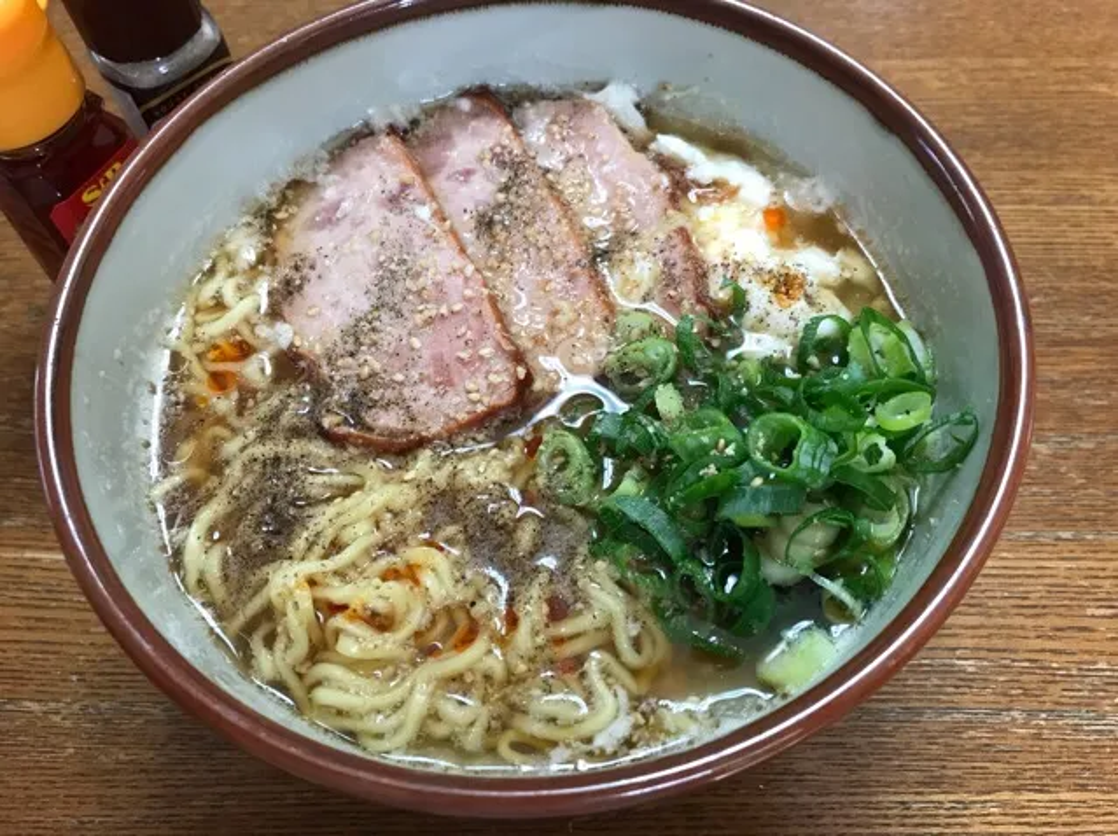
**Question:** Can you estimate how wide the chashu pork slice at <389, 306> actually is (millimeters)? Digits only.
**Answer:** 45

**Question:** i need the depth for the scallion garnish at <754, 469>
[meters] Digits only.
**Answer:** 0.322

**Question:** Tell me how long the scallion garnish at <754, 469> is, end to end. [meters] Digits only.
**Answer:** 0.088

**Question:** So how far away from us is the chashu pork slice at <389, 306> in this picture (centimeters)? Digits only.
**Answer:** 37.4

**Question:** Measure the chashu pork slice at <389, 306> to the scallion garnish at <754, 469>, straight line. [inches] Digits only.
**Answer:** 3.9

